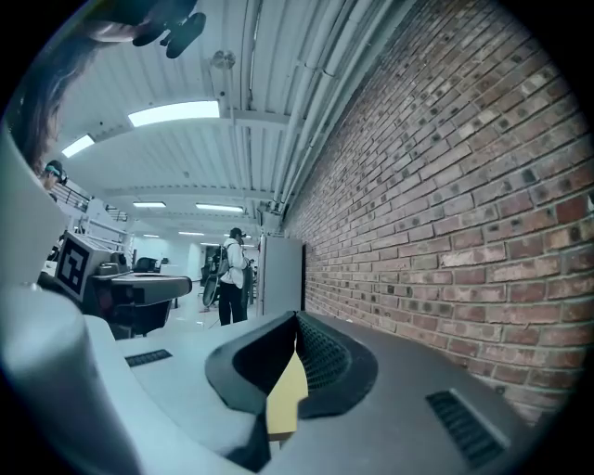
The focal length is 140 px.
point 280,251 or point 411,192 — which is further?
point 280,251

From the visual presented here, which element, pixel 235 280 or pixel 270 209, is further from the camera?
pixel 270 209

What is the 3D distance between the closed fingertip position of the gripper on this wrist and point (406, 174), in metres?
0.762

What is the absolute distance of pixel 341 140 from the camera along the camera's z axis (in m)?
1.118

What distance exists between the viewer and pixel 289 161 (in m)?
1.948

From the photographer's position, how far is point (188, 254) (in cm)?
378.5

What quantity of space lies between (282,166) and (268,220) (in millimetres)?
2340

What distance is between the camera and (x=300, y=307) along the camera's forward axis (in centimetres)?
177.0

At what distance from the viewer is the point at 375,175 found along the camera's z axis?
0.734m

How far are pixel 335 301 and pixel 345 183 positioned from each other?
0.971 meters

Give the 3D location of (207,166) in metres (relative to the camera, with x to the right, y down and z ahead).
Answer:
(-1.745, -1.481, 2.252)

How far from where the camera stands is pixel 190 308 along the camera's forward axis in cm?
267.7

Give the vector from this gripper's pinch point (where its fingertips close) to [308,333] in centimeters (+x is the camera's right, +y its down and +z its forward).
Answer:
(1.5, 1.1, -1.7)

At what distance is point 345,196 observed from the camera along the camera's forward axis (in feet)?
3.461

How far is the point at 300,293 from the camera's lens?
1800 millimetres

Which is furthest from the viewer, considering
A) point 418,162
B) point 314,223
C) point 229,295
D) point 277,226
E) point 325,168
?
point 277,226

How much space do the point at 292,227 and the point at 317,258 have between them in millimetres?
1537

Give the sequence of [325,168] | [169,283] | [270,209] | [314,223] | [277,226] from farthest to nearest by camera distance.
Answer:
[277,226]
[270,209]
[314,223]
[325,168]
[169,283]

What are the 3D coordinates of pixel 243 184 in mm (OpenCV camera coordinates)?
(-1216, -1325, 2917)

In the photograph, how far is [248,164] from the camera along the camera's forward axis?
229.4 centimetres

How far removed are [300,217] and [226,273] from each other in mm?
1533

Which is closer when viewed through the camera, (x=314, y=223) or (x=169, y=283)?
(x=169, y=283)

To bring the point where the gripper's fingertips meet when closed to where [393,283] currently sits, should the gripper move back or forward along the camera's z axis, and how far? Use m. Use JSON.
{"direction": "forward", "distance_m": 0.481}

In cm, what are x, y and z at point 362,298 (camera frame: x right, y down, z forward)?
(39.7, 34.0, 78.8)

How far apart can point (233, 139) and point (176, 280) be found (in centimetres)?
242.3

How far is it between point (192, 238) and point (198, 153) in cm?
295.4

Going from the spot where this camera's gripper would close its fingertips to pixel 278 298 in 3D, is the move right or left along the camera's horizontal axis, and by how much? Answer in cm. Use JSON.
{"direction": "left", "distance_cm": 23.2}
